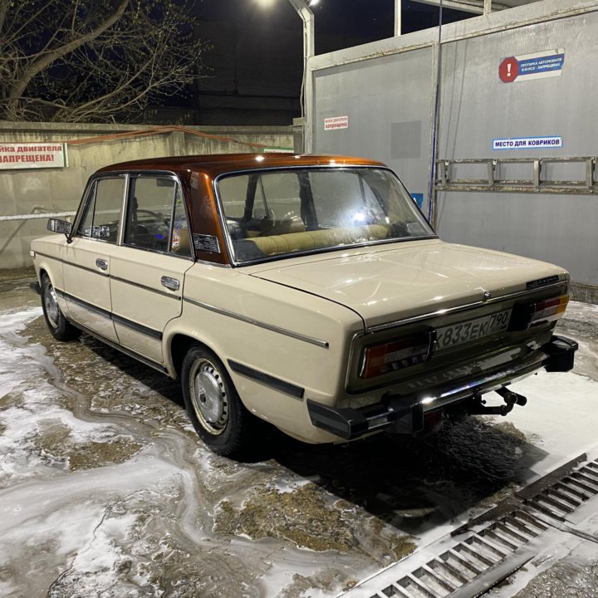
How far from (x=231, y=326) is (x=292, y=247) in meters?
0.67

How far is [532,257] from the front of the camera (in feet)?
22.0

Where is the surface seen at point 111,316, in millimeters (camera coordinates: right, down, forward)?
(-1377, 125, 4418)

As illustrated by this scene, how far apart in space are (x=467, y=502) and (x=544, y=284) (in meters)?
1.22

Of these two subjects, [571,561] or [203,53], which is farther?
[203,53]

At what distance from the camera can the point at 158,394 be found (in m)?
4.57

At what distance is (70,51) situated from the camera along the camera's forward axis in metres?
12.1

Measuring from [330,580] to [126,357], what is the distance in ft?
11.3

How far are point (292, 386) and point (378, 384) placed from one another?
39cm

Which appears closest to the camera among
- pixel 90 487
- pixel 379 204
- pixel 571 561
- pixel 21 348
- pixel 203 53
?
pixel 571 561

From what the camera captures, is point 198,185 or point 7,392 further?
point 7,392

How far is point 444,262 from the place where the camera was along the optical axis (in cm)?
335

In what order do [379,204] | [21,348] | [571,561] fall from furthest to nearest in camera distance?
[21,348], [379,204], [571,561]

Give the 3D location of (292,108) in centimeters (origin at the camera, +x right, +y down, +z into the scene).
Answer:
(-23, -694, 2188)

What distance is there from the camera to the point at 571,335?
5648mm

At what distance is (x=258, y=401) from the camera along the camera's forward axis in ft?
9.97

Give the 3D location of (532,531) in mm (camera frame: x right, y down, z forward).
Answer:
(1100, 1092, 2828)

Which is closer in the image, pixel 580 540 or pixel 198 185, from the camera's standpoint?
pixel 580 540

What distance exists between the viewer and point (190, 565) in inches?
104

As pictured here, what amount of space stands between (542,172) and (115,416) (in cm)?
497

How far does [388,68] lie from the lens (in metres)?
7.84

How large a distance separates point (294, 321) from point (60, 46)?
11.9 metres

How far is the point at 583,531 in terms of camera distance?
111 inches
